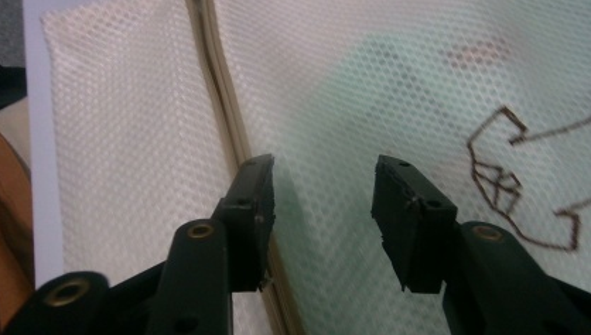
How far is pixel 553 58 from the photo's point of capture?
14.1 centimetres

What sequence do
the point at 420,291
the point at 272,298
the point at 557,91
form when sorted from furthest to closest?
the point at 557,91 > the point at 272,298 > the point at 420,291

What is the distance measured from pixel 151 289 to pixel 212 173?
76mm

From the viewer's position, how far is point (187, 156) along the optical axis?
140 millimetres

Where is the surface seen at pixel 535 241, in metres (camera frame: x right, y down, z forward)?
(0.092, 0.028, 0.118)

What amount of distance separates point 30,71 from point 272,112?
12.8cm

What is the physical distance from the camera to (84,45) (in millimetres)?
158

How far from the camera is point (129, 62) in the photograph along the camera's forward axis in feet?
0.509

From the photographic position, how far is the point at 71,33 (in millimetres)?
160

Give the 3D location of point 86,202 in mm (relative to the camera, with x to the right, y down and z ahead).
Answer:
(-93, 16, 136)

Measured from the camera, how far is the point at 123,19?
0.162 meters

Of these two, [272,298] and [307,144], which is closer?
[272,298]

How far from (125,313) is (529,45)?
0.187 m

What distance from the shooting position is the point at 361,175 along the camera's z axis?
0.425ft

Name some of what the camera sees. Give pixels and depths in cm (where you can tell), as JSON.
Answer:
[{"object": "zipper strip", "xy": [222, 89], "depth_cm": 14.7}, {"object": "mesh", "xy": [390, 75]}]

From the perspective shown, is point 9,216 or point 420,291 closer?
point 420,291

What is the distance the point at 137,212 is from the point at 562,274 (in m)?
0.160

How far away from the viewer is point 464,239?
6.6 centimetres
